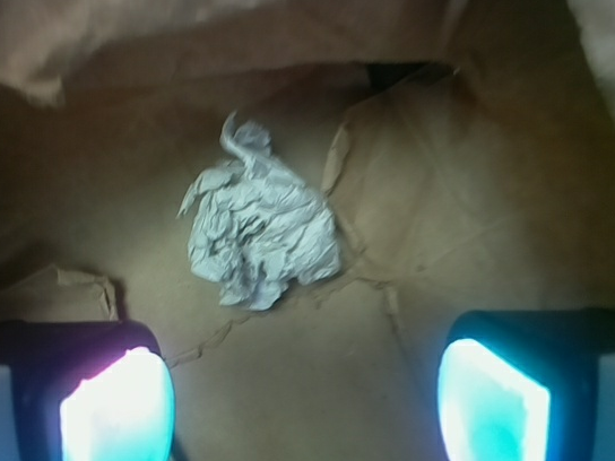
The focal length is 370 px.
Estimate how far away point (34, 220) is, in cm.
15.1
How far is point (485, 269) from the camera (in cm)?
15.5
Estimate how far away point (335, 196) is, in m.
0.15
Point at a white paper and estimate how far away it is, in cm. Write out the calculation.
Location: (260, 227)
Edge pixels: (192, 271), (301, 179)
Apparent span = √((301 - 192)² + (271 - 179)²) = 143 px
Real span ≈ 4.9 cm
Depth = focal length × real span / apparent span = 370 × 4.9 / 143 = 12.7 cm
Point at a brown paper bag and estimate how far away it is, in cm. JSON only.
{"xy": [492, 188], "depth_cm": 15.2}
